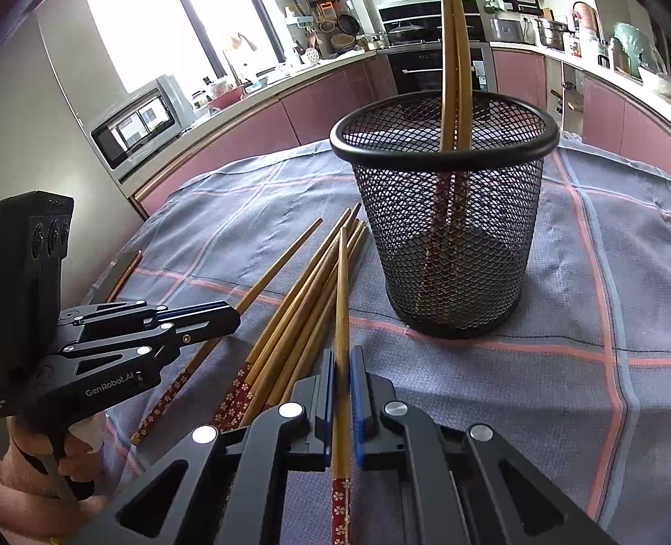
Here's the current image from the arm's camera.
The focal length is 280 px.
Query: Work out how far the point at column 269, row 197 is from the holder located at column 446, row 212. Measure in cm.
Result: 24.6
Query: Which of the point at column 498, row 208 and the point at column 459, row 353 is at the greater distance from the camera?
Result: point at column 459, row 353
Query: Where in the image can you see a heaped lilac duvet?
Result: Heaped lilac duvet not visible
